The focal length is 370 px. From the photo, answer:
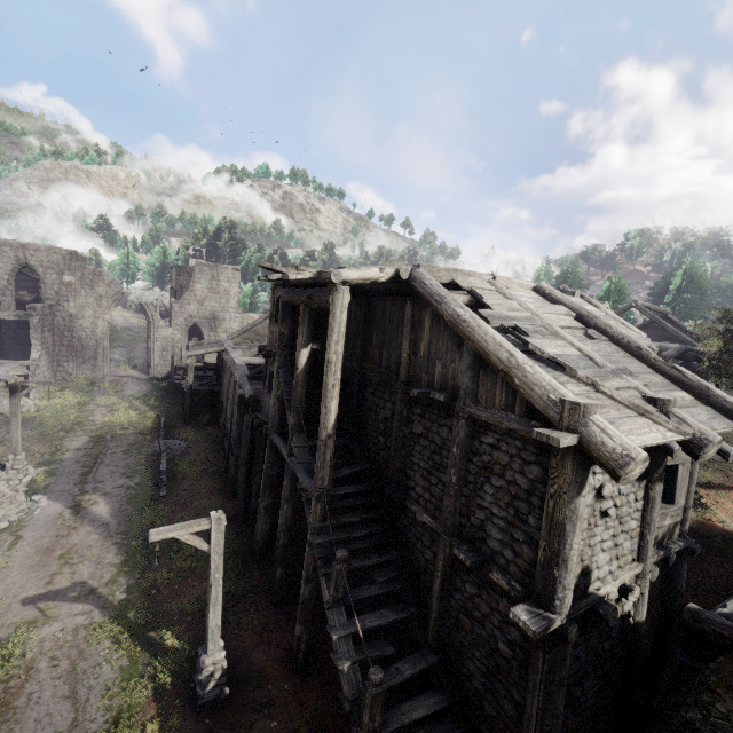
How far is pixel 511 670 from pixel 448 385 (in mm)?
5425

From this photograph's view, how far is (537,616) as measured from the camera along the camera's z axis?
574 cm

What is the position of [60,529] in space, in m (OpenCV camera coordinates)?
(-11.80, 6.29, 14.12)

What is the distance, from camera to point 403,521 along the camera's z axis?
9.68 m

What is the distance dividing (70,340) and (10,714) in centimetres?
2956

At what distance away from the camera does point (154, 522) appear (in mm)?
15391

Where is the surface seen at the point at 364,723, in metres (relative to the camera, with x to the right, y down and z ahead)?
(-0.03, 6.61, 6.79)

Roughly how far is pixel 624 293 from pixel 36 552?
1823 inches

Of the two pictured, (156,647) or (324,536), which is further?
(156,647)

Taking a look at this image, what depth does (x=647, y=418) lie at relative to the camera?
647cm

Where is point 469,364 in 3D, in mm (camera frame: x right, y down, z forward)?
(2173, -36, 7770)

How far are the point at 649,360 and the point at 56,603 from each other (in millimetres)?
17990

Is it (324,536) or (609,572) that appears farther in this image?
(324,536)

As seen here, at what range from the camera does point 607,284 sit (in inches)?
1468

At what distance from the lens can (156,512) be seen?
52.7 ft

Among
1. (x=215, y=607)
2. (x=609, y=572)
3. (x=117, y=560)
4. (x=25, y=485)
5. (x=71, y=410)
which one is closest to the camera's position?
(x=609, y=572)

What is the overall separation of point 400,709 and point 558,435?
6.52 meters

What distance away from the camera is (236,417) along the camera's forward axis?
1764cm

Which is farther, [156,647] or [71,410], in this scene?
[71,410]

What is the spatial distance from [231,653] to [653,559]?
10.9 meters

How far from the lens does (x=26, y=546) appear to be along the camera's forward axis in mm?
13102

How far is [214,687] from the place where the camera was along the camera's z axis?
29.2 ft

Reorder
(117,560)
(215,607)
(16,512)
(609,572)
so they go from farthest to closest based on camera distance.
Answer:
(16,512)
(117,560)
(215,607)
(609,572)
